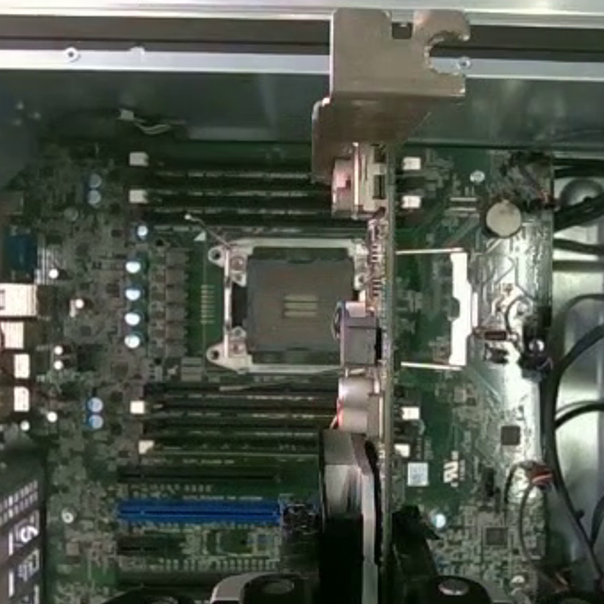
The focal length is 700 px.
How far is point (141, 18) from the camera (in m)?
0.24
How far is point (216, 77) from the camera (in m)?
0.26
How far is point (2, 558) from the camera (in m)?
0.34
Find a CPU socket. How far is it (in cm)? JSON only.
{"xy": [284, 284], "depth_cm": 39.3}
